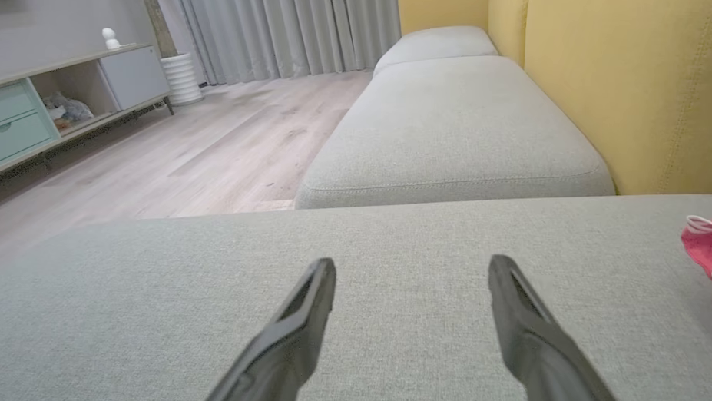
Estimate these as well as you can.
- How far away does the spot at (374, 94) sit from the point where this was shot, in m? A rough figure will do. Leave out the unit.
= 1.11
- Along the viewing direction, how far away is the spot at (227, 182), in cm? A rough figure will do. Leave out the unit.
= 169
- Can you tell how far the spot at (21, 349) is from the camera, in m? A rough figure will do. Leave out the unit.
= 0.36
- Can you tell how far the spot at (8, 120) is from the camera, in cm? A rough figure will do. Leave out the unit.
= 196
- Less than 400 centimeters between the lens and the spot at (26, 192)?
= Yep.
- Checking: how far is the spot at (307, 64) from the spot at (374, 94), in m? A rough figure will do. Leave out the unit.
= 2.90
